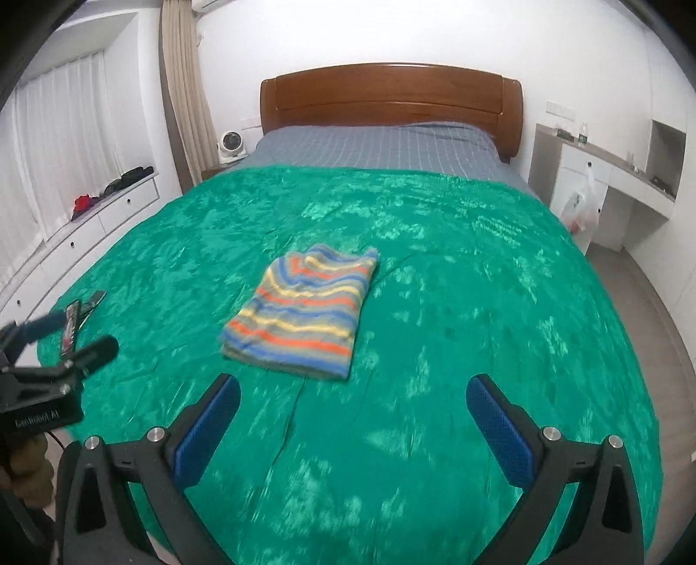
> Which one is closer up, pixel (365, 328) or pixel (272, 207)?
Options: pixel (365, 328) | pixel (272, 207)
pixel (365, 328)
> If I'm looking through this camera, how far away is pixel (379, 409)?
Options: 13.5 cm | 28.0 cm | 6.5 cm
28.0 cm
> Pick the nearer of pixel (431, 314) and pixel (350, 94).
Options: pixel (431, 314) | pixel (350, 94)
pixel (431, 314)
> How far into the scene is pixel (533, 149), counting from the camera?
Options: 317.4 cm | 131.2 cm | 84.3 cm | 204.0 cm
131.2 cm
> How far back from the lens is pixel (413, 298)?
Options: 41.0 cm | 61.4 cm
41.0 cm
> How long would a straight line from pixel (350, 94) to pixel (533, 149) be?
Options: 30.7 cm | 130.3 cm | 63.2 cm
130.3 cm
